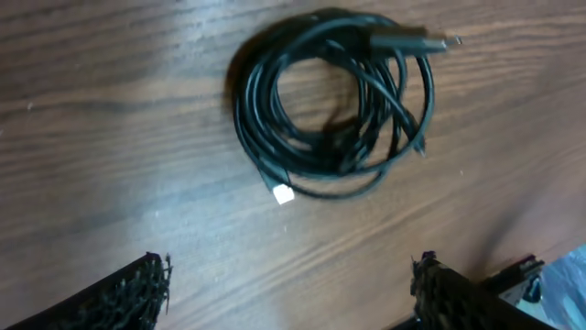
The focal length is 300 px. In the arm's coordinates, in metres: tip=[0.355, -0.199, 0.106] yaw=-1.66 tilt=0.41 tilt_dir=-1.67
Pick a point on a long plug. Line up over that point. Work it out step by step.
Long plug: at (412, 41)
Spot straight below the gripper: (221, 143)
Offset right in the picture ~ 0.065 m
Offset up in the picture ~ 0.064 m
Picture right, in the arm's axes = (cos(yaw), sin(yaw)) = (cos(-1.66), sin(-1.66)) = (-0.089, -0.996)
Picture up, in the arm's axes = (-sin(yaw), cos(yaw)) = (0.996, -0.089)
Move = offset right * picture right + offset up * picture up = 0.065 * (-0.089, -0.996) + 0.064 * (0.996, -0.089) = (0.058, -0.070) m
Goal = tip + move = (0.355, -0.199) + (0.058, -0.070) = (0.413, -0.269) m
Distance to move = sqrt(0.058**2 + (-0.070)**2) = 0.091 m
Lined up already (within 0.02 m)? 0.091 >= 0.02, so no
